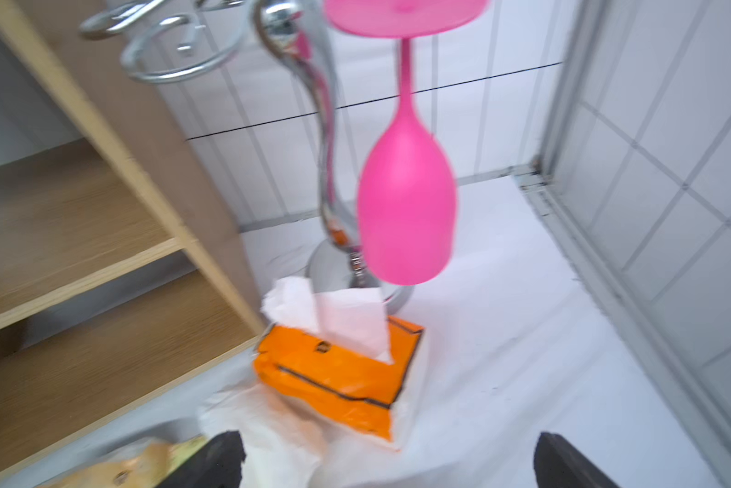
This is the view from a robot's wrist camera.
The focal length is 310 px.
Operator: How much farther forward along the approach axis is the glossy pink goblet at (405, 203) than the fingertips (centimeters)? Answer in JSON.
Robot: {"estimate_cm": 13.8}
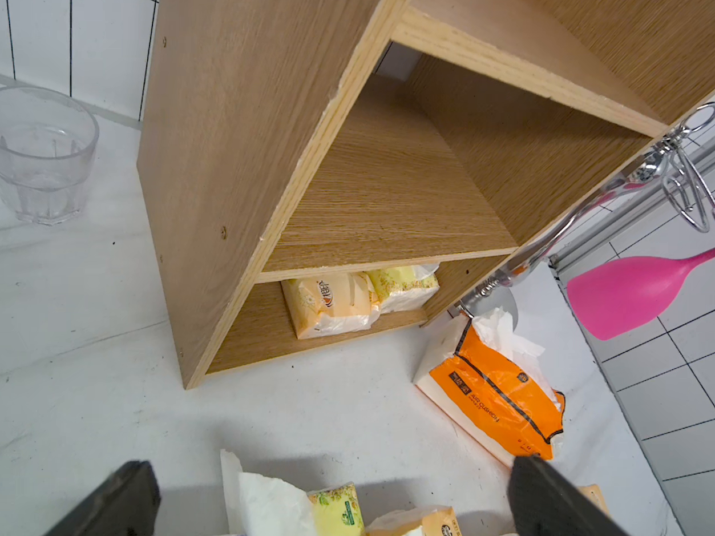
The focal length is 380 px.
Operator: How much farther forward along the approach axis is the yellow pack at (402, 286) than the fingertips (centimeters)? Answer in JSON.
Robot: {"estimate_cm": 30.9}
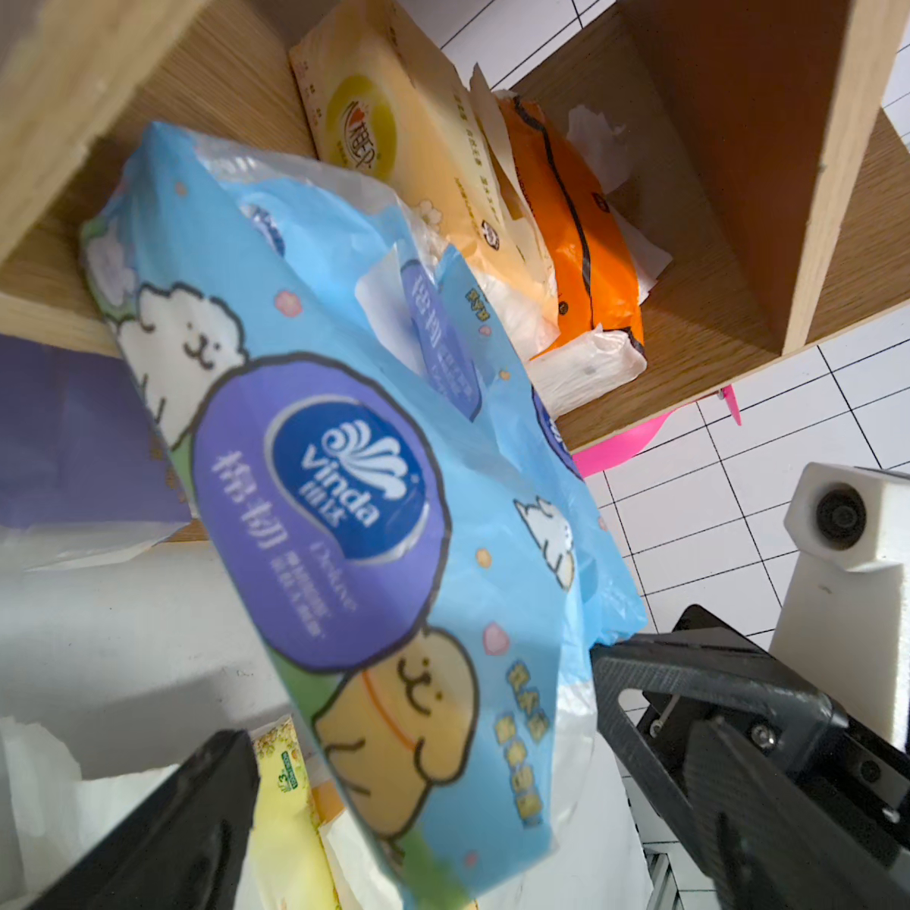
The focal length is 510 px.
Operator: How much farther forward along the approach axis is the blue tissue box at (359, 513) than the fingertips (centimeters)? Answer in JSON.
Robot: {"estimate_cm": 0.8}
